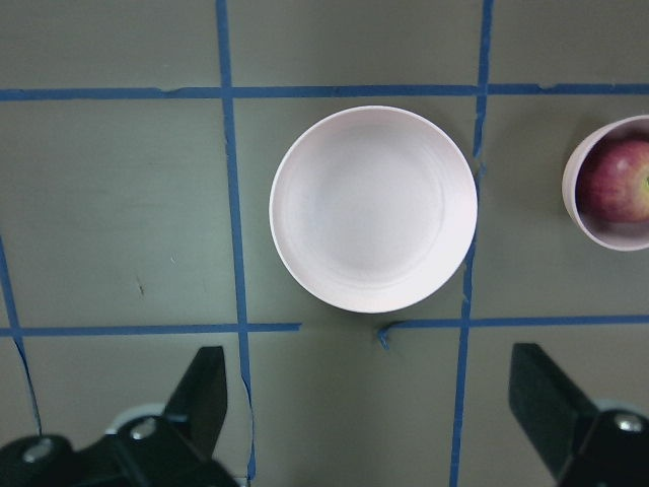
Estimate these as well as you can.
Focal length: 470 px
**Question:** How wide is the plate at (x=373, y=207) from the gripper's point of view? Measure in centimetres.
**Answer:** 19.7

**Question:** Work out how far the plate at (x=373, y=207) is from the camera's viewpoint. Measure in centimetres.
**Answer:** 46.9

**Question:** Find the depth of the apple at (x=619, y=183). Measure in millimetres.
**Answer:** 415

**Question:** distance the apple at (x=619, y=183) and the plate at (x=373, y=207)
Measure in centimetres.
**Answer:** 21.8

